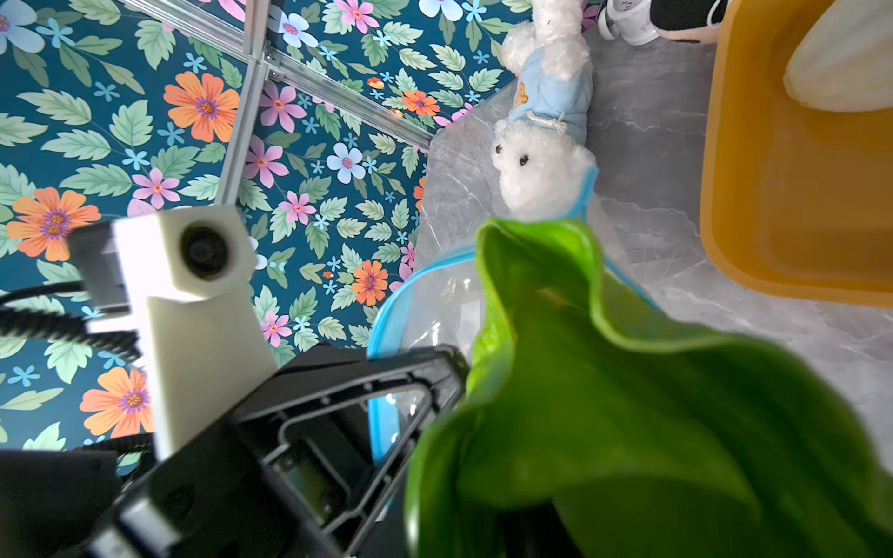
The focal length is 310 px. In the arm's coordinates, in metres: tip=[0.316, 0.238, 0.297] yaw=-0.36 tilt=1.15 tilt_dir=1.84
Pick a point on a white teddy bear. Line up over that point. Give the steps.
White teddy bear: pixel (544, 161)
Spot straight below the gripper: (743, 422)
Gap right in the picture ≈ -0.096 m
Gap up in the picture ≈ 0.259 m
Picture right, in the arm's axes = (cos(yaw), sin(yaw)) = (cos(-0.36), sin(-0.36)) = (0.936, -0.352)
Picture up, in the arm's axes = (-sin(yaw), cos(yaw)) = (0.352, 0.936)
Move = gap right × picture right + gap up × picture up = -0.096 × (0.936, -0.352) + 0.259 × (0.352, 0.936) = (0.001, 0.276) m
Goal = tip + move = (0.316, 0.238) + (0.001, 0.276) = (0.317, 0.514) m
Distance to move = √(0.001² + 0.276²) = 0.276 m
Lined up to begin with (within 0.02 m)? 0.276 ≥ 0.02, so no
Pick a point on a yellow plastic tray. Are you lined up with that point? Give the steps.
Yellow plastic tray: pixel (798, 165)
Spot straight below the gripper: (743, 422)
Gap right in the picture ≈ 0.083 m
Gap up in the picture ≈ 0.180 m
Picture right, in the arm's axes = (cos(yaw), sin(yaw)) = (cos(-0.36), sin(-0.36)) = (0.936, -0.352)
Picture up, in the arm's axes = (-sin(yaw), cos(yaw)) = (0.352, 0.936)
Move = gap right × picture right + gap up × picture up = 0.083 × (0.936, -0.352) + 0.180 × (0.352, 0.936) = (0.141, 0.139) m
Goal = tip + move = (0.316, 0.238) + (0.141, 0.139) = (0.457, 0.377) m
Distance to move = √(0.141² + 0.139²) = 0.198 m
Lined up (within 0.02 m)? 0.198 ≥ 0.02, so no
